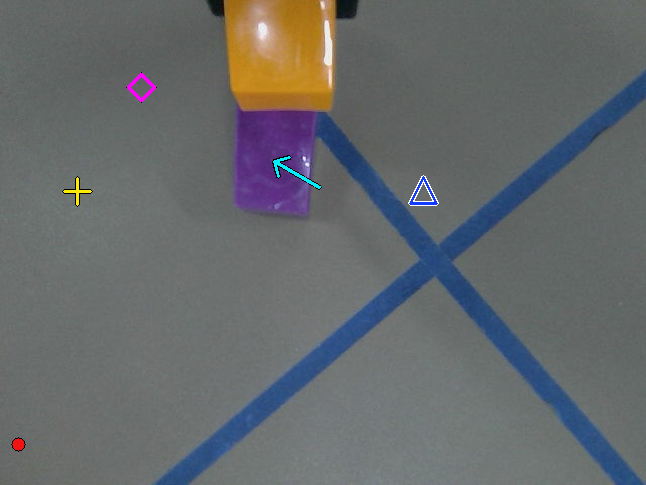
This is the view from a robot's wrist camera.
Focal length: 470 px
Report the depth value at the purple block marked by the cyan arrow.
19 cm

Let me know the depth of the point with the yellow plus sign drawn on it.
21 cm

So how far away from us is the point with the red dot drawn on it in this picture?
21 cm

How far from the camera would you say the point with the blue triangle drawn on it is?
21 cm

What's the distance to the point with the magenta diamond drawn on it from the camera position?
21 cm

